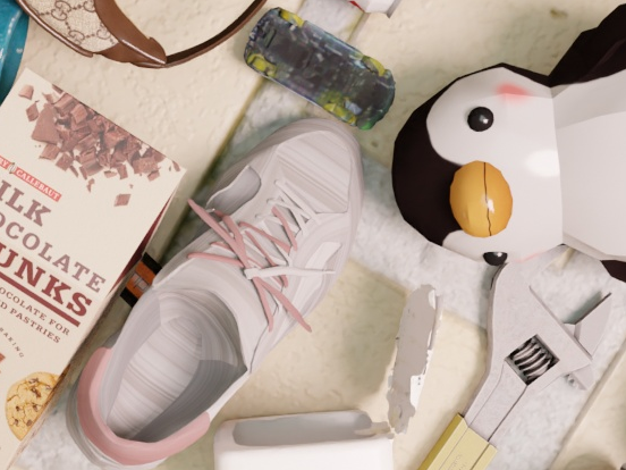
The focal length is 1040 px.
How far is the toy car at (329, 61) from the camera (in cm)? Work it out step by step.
Opposite edges: (252, 29), (389, 107)
Real size ≈ 9.0 cm
Size in pixels = √((389 − 252)² + (107 − 29)²) = 158 px
Distance from the camera = focal length × real size / size in pixels = 1040 × 9.0 / 158 = 59.2 cm
